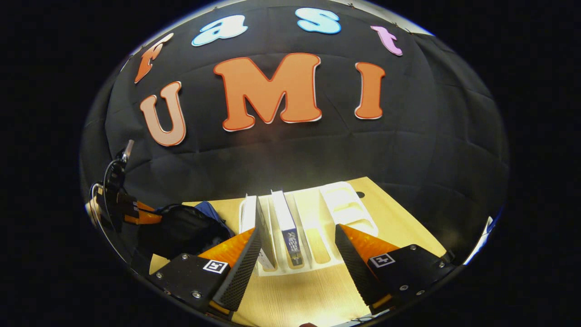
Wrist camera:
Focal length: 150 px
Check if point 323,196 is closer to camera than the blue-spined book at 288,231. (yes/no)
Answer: no
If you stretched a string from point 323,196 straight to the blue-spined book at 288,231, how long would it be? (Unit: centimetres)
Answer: Around 20.0 cm.
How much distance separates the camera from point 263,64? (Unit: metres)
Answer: The depth is 0.352 m.
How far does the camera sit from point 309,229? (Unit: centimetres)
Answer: 50.4 cm, roughly.
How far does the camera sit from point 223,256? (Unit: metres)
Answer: Estimated at 0.083 m.
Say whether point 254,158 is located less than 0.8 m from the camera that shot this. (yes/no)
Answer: yes
